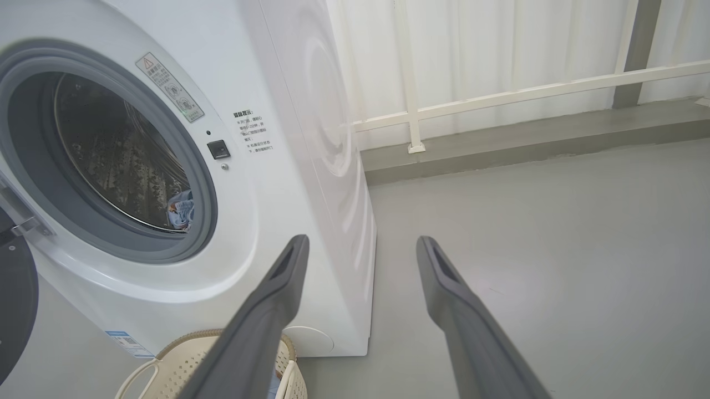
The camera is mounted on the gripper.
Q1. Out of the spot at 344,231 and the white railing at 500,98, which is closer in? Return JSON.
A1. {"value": "spot at 344,231"}

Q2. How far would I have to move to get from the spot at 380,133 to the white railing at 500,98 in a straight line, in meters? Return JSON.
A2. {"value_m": 0.519}

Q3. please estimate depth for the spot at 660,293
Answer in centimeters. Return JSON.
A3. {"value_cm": 51.4}

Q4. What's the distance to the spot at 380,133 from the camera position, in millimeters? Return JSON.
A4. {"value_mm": 1301}

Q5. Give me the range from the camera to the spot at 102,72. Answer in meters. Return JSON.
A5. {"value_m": 0.297}

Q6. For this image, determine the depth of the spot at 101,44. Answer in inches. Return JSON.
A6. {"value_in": 11.1}

